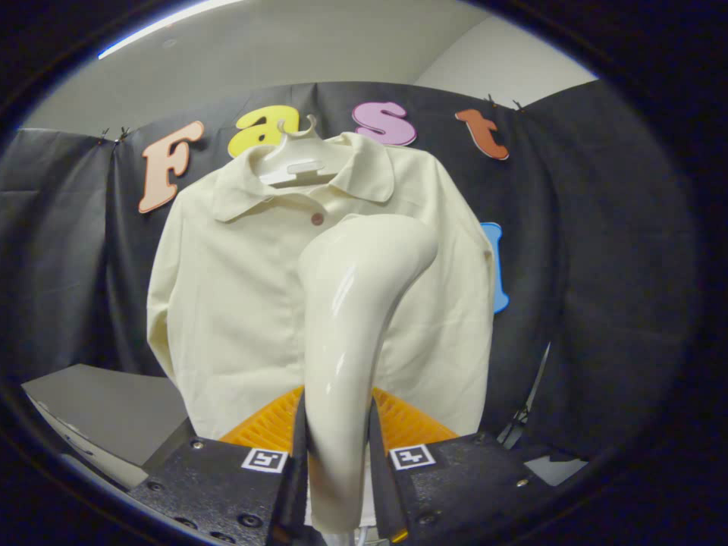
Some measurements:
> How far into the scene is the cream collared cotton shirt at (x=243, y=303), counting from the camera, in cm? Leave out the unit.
24.4
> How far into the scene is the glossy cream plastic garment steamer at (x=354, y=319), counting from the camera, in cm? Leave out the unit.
11.7
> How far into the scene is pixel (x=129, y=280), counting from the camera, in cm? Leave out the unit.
50.6
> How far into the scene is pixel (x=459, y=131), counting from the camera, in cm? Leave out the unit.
65.3
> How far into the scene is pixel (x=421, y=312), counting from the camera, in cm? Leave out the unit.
27.4
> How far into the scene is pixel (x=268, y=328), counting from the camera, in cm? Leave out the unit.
24.5
